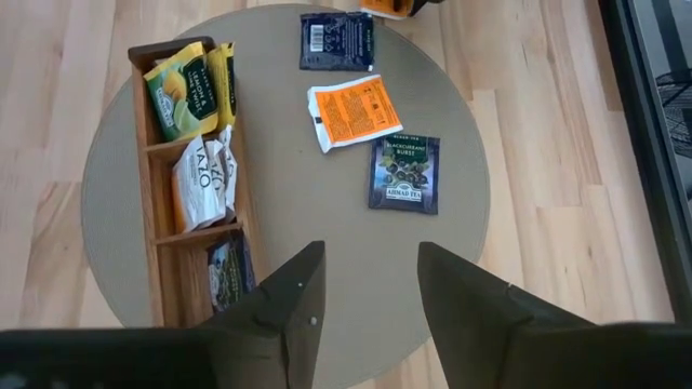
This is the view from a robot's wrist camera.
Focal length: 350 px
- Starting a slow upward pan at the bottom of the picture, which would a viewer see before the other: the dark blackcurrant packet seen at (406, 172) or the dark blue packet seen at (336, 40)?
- The dark blackcurrant packet.
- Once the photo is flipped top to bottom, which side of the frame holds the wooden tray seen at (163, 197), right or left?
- Left.
